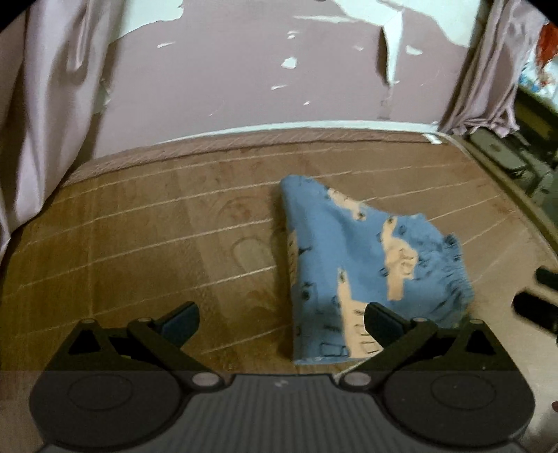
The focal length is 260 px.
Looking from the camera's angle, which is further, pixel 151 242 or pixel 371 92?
pixel 371 92

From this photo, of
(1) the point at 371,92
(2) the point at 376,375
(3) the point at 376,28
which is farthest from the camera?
(1) the point at 371,92

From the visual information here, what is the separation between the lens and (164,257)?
237mm

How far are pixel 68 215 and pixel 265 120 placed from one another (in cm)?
37.2

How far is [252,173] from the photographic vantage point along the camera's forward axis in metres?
0.342

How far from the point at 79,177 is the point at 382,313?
402 millimetres

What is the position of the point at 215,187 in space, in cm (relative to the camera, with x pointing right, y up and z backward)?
(-8.2, 6.8, -31.4)

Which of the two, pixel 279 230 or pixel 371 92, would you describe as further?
pixel 371 92

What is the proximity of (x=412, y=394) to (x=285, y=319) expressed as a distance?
6.85 inches

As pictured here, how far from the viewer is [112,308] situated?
19.2 centimetres

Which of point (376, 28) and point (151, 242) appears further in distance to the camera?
point (376, 28)

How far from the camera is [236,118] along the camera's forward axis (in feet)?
1.386

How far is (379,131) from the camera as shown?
0.516 metres

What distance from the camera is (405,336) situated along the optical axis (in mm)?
82

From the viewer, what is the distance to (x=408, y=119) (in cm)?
60.1

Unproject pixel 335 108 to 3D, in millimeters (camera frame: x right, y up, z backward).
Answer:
(116, 284, -493)

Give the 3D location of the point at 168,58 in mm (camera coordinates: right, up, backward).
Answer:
(-169, 276, -291)

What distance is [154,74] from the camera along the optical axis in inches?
11.77

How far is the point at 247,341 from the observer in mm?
199

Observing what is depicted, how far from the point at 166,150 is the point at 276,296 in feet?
0.909

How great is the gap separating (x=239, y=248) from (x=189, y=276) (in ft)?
0.190

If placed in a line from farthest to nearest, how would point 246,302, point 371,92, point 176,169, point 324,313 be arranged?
point 371,92 > point 176,169 > point 246,302 > point 324,313

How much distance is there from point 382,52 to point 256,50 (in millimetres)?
283
